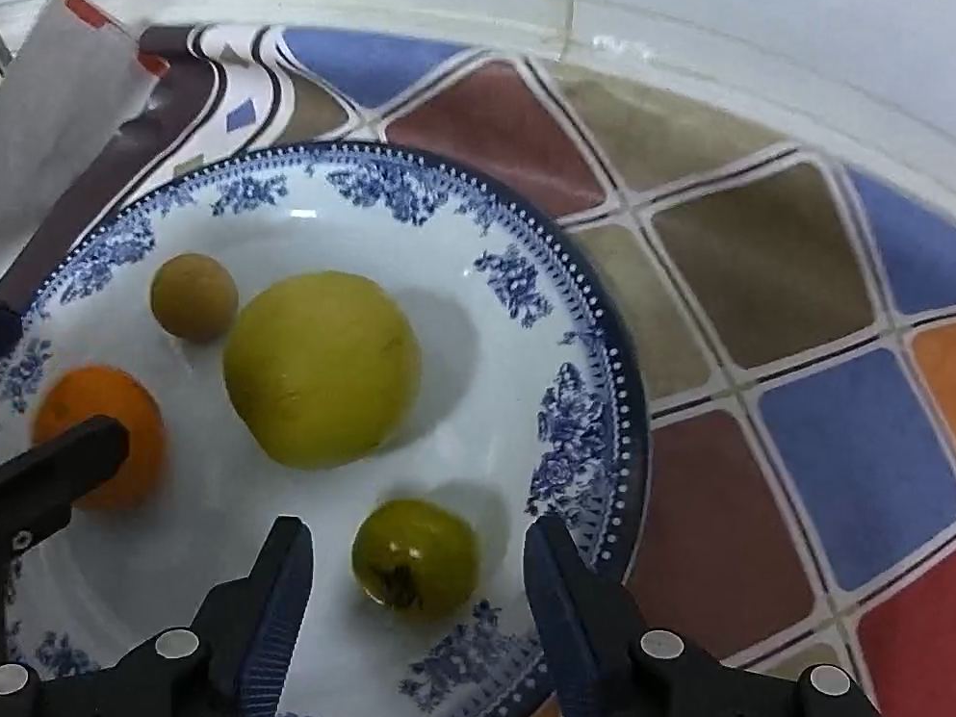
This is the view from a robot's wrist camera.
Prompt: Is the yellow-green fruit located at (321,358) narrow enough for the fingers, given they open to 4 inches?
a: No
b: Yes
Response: b: Yes

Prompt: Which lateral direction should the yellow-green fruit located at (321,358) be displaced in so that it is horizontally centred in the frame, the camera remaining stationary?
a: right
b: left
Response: a: right

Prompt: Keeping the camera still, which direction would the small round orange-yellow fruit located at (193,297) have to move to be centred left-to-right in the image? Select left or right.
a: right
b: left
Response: a: right

